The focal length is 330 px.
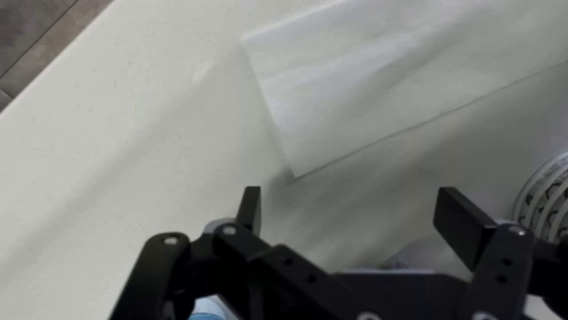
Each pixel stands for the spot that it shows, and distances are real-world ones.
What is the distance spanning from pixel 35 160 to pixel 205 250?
11.2 cm

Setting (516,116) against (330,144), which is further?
(516,116)

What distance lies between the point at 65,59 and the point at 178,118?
5.4 cm

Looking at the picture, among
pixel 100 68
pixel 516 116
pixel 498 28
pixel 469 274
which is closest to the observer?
pixel 100 68

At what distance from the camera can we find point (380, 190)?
209 mm

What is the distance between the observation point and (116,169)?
6.67 inches

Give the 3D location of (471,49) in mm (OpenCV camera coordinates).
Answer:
(104, -63, 182)

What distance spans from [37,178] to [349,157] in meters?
0.166

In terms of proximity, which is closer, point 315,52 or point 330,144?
point 315,52

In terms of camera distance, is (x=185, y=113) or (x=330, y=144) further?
(x=330, y=144)

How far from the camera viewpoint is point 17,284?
18.2 centimetres

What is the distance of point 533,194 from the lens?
22.3cm

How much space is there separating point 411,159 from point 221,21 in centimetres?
13.7

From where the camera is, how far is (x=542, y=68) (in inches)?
7.82

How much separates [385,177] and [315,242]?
62mm

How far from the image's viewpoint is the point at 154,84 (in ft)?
0.517

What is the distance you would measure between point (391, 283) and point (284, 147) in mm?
106

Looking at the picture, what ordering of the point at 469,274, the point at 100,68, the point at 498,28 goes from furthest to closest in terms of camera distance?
the point at 469,274 > the point at 498,28 > the point at 100,68

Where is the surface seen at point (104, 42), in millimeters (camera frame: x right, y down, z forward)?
(-82, -54, 147)

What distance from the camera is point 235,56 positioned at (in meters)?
0.160

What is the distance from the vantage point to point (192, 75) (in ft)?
0.524

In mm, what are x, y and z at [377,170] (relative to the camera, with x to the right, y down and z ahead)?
(57, 5, 203)

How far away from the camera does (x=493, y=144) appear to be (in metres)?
0.214
